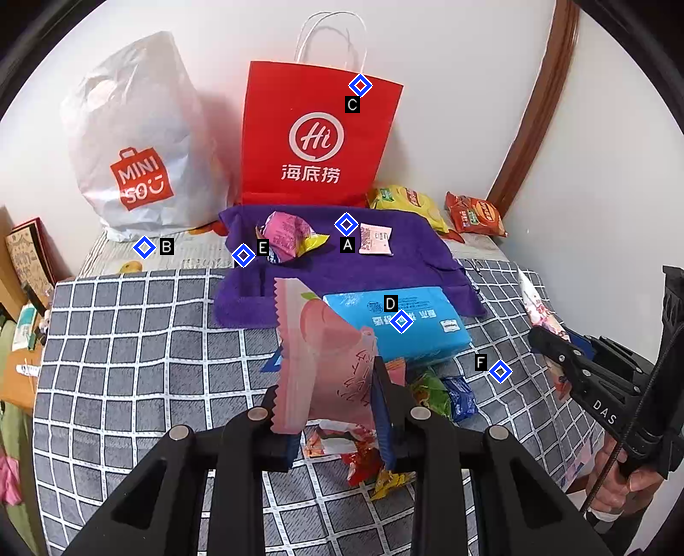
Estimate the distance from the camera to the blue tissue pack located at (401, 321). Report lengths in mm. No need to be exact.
261 mm
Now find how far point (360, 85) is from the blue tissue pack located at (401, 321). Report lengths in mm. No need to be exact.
334 mm
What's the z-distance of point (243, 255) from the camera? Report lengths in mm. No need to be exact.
304 mm
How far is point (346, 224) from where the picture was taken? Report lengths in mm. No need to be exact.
448 mm
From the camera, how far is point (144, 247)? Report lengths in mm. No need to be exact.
335 mm
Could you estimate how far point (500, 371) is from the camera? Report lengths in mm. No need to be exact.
313 mm
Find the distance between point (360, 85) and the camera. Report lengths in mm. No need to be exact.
289 mm
